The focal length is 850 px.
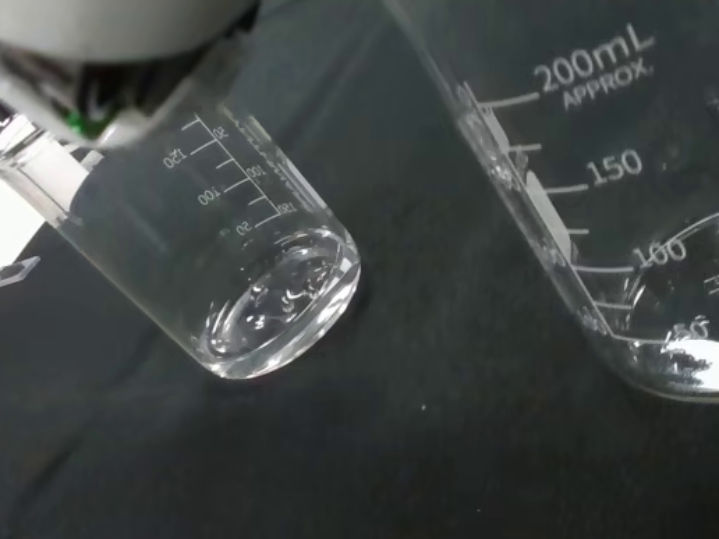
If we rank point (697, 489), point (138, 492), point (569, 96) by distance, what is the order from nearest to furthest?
point (569, 96), point (697, 489), point (138, 492)

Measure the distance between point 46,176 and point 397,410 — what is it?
10.9 centimetres

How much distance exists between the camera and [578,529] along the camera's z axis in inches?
6.12

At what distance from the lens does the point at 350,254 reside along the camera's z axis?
0.269 meters

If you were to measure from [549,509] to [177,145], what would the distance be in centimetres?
15.6

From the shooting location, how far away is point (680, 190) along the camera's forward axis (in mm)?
135

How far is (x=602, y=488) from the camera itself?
0.159 meters

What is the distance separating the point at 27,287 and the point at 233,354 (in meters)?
0.252

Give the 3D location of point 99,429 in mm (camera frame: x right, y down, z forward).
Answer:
(-89, 55, 296)

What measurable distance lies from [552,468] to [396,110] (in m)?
0.205

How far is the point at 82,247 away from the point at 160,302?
32mm

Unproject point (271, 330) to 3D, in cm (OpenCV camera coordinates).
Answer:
(-2.7, 1.9, 26.1)

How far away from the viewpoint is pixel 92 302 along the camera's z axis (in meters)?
0.392

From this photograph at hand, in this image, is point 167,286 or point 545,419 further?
point 167,286

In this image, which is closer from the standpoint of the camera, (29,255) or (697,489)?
(697,489)

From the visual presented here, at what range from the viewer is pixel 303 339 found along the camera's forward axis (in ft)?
0.831

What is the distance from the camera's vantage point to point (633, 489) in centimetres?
15.5

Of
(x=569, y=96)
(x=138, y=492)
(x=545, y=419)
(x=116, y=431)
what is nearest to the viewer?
(x=569, y=96)

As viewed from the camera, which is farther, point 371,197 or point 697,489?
point 371,197

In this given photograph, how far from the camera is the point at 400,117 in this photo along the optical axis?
1.099ft

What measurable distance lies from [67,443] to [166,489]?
0.074m

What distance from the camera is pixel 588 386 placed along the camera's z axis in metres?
0.178

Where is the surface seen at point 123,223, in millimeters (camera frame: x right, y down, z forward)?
(-69, -14, 250)
